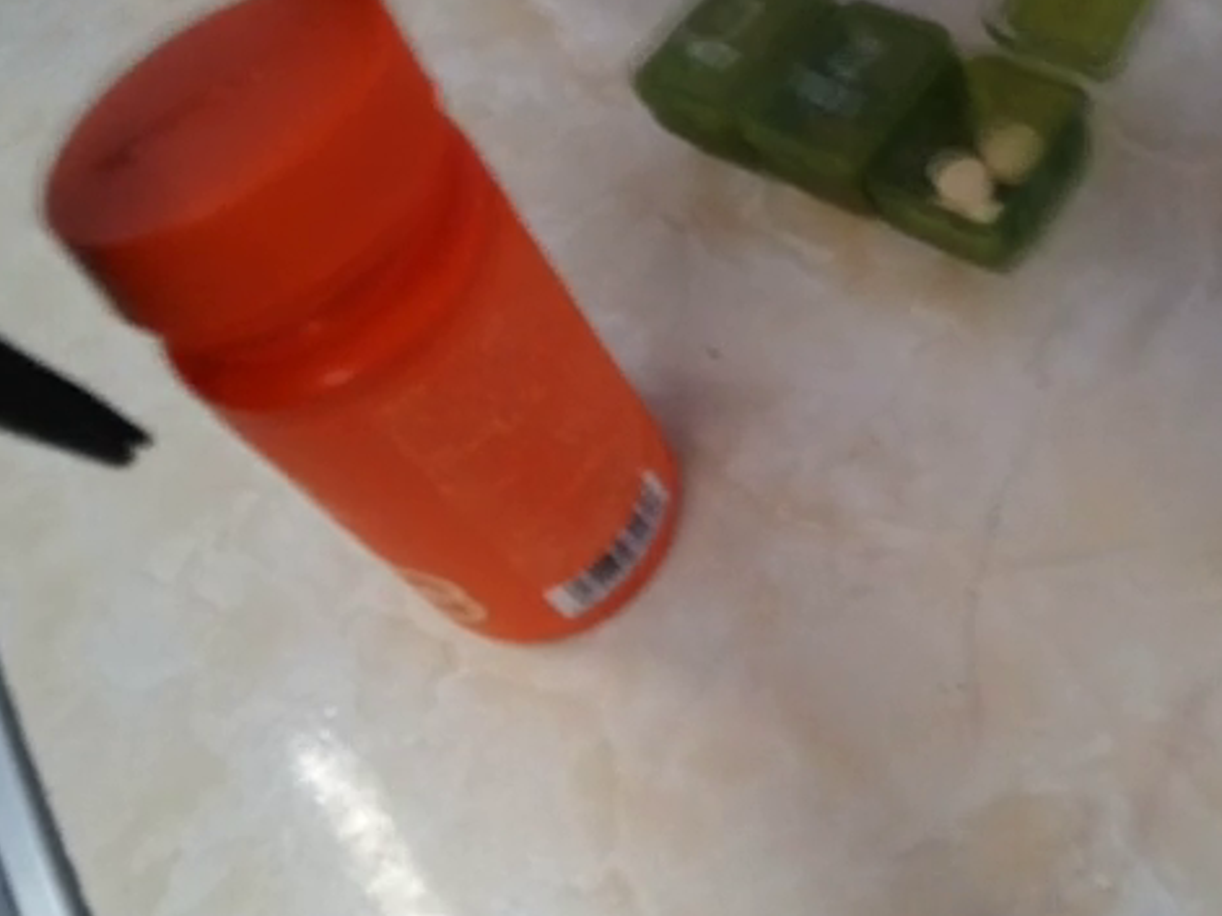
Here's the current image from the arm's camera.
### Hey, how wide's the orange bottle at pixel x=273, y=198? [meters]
roughly 0.047 meters

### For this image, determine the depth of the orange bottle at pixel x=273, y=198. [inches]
roughly 5.5 inches

